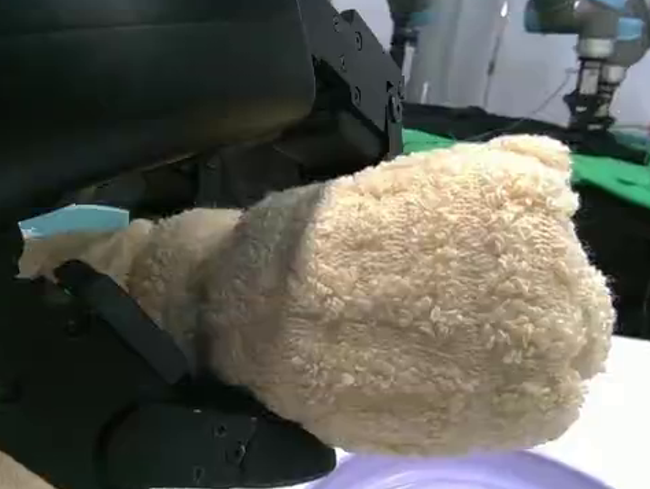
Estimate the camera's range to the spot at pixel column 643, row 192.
0.784 meters
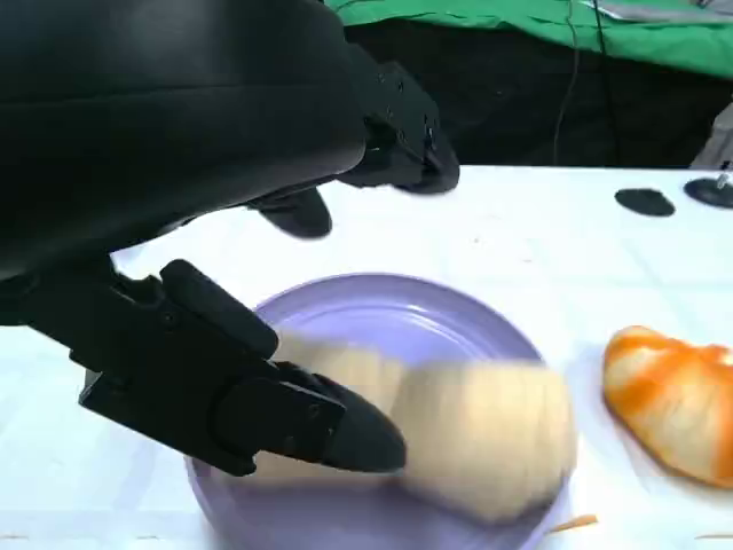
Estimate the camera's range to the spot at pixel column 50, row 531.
0.208 meters
